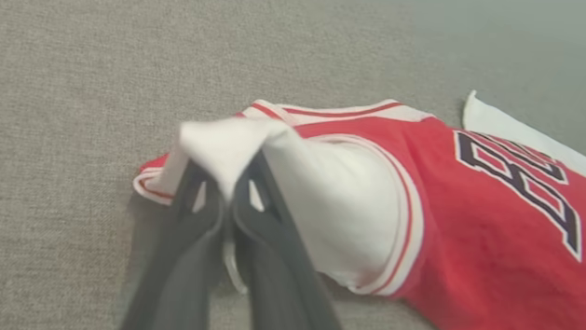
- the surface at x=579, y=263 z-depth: 21.2 centimeters
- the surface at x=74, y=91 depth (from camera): 19.4 centimeters
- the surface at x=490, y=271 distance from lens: 21.0 centimeters
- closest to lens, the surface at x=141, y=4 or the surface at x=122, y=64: The surface at x=122, y=64
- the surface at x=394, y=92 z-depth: 30.4 centimeters
